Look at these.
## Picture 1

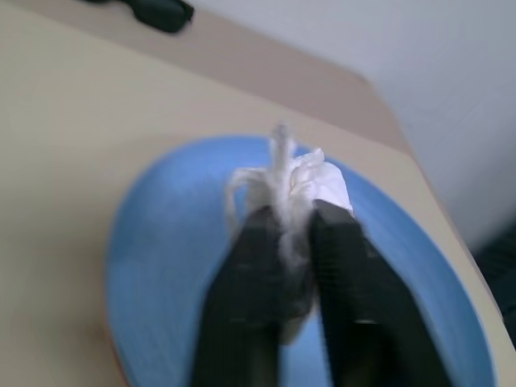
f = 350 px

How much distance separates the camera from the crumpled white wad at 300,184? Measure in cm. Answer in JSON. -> {"answer_cm": 10.2}
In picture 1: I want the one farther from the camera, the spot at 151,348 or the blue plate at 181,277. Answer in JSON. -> {"answer": "blue plate at 181,277"}
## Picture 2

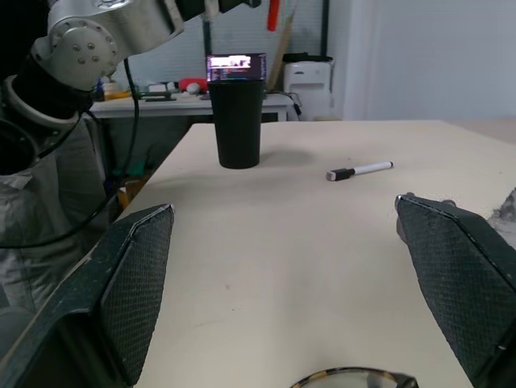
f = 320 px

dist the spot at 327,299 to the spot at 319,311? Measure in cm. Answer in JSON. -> {"answer_cm": 1.2}
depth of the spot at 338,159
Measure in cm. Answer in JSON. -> {"answer_cm": 46.4}
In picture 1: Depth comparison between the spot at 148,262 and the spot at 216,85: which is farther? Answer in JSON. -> {"answer": "spot at 216,85"}
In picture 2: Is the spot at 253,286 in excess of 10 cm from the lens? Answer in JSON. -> {"answer": true}
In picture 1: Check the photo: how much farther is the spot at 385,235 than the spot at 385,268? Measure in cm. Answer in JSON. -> {"answer_cm": 17.6}
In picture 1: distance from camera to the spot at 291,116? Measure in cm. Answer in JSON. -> {"answer_cm": 36.4}
